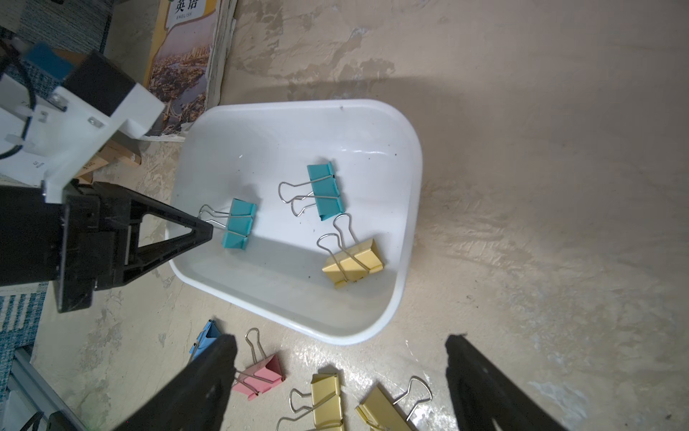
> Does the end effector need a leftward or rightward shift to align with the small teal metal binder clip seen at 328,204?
left
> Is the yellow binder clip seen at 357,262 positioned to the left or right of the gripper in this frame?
right
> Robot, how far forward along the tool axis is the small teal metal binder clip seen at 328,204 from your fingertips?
6.2in
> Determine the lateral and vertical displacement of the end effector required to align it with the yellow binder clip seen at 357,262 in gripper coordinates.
0.5in right / 1.7in down
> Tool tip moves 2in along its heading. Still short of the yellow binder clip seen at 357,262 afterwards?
yes
